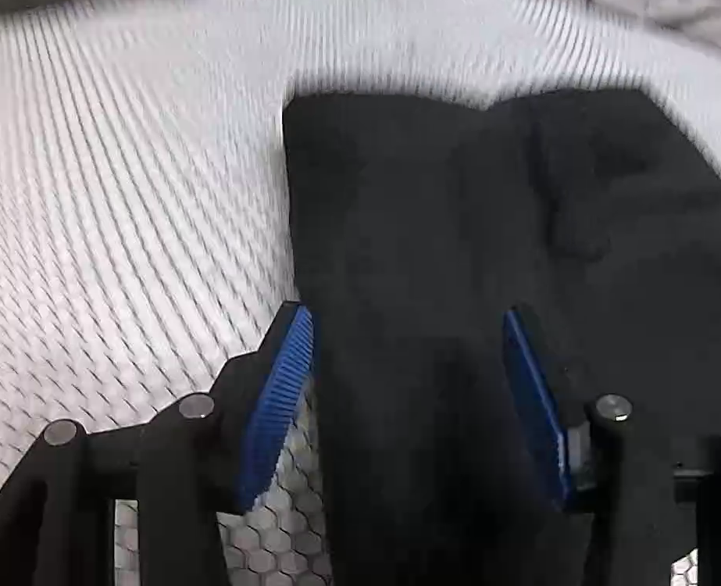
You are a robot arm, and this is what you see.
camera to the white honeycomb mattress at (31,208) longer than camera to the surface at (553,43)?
No.

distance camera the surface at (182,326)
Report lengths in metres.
Approximately 0.190 m.

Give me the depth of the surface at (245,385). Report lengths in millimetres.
Approximately 88 mm.

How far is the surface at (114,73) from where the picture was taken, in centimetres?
Approximately 28.7 cm.

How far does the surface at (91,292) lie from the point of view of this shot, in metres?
Approximately 0.194 m.

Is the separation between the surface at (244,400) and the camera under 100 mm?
Yes.

